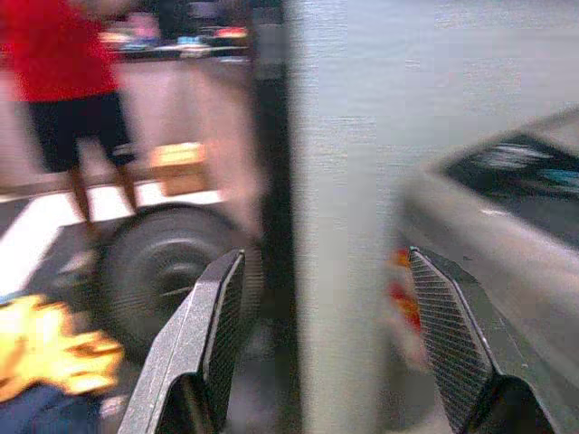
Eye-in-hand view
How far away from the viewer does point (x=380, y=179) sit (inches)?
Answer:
19.7 in.
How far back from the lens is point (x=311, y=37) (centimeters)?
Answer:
38.6 cm.
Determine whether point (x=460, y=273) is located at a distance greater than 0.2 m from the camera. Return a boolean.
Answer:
False
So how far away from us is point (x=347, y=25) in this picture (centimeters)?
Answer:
39.4 cm.
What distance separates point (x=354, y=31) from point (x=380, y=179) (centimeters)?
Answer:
19.0 cm.
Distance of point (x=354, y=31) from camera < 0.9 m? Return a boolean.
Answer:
True
